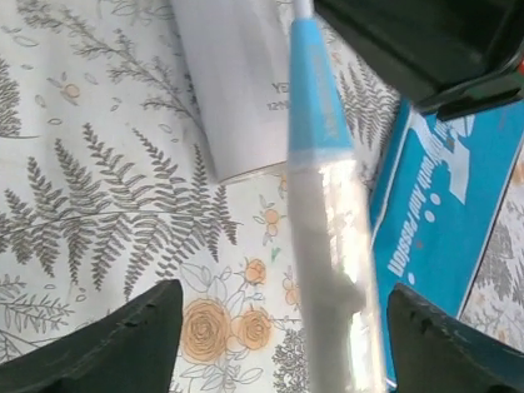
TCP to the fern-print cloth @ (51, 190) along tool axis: 10 cm
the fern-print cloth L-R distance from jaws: 12 cm left
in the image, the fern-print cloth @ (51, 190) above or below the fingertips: above
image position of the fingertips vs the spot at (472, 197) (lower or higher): lower
